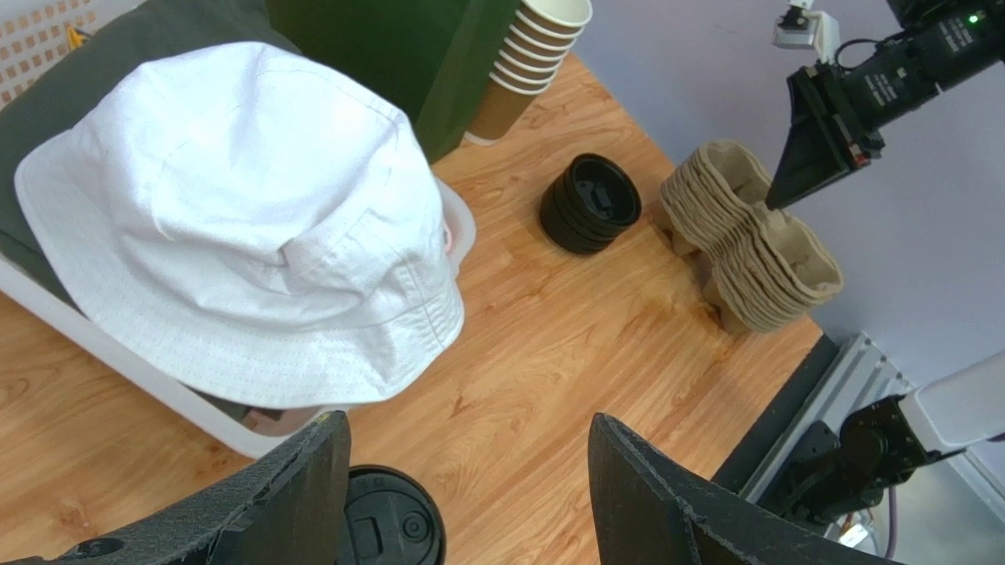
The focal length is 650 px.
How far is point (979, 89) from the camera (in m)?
0.66
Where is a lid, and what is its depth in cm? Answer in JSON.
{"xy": [389, 553], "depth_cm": 35.8}
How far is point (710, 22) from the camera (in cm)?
80.6
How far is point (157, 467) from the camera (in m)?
0.42
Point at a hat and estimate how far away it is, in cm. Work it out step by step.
Pixel: (231, 199)
Edges: (131, 73), (390, 397)
Size in pixels = √((390 − 131)² + (397 − 73)²) = 415 px
True size ≈ 22.3 cm
Distance = focal length × true size ÷ size in pixels = 650 × 22.3 ÷ 415 = 34.9 cm
